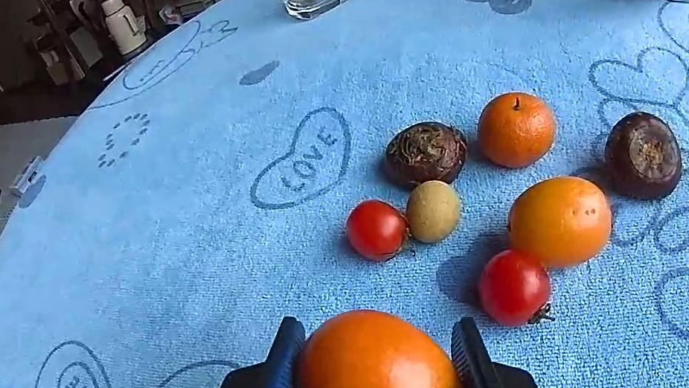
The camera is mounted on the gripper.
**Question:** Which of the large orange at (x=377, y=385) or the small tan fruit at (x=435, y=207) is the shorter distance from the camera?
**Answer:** The large orange.

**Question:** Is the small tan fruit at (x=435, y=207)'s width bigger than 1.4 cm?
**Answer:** Yes.

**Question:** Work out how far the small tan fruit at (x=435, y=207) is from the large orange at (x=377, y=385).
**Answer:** 118 mm.

